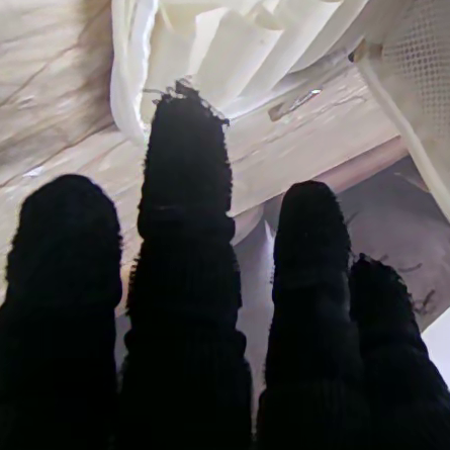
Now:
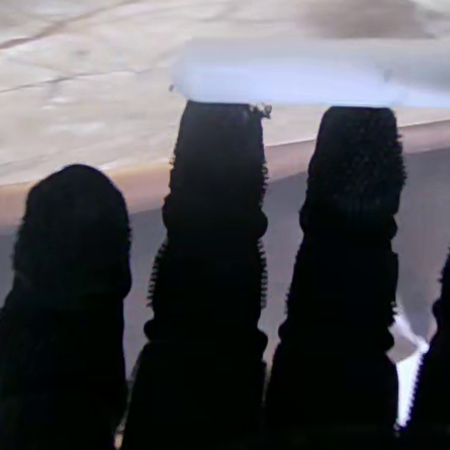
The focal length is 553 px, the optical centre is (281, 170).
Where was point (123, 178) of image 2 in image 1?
hidden
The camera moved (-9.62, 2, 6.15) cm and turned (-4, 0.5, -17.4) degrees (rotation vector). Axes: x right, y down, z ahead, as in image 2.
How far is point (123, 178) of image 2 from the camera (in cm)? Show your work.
In image 1: hidden, so can't triangulate
Estimated depth ≈ 43.2 cm
